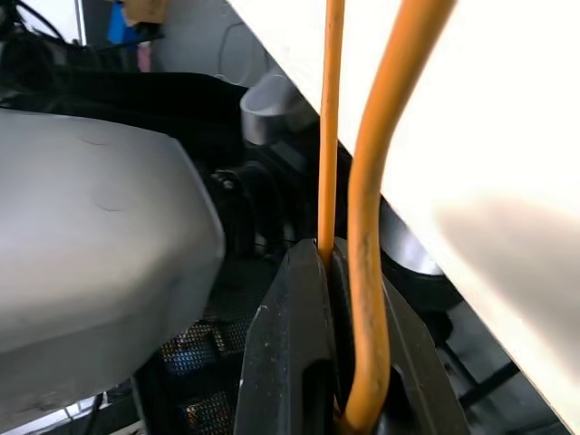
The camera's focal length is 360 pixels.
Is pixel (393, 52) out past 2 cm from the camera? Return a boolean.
true
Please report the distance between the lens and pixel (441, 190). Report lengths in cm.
12.4 cm
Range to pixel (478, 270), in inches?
4.7 in
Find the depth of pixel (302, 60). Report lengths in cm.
17.0 cm
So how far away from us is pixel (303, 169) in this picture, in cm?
28.5 cm
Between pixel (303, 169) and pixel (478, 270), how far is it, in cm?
18.3 cm
